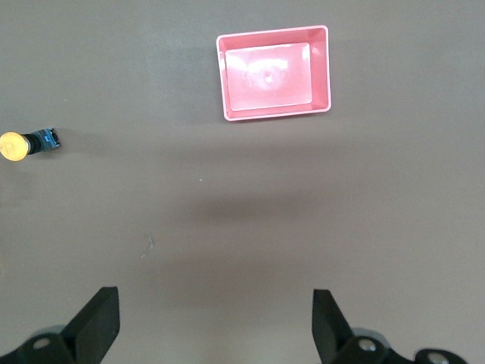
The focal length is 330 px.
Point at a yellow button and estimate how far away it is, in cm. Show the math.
Location: (14, 146)
Opposite edges: (7, 158), (19, 134)
Apparent span = √((19 - 7)² + (158 - 134)²) = 27 px
Physical span ≈ 3.7 cm
Depth = focal length · physical span / apparent span = 330 · 3.7 / 27 = 45.2 cm
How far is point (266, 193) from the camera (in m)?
0.537
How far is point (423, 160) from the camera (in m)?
0.533
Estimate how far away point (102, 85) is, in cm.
49.2
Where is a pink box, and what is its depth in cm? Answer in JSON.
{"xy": [274, 70], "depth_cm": 49.5}
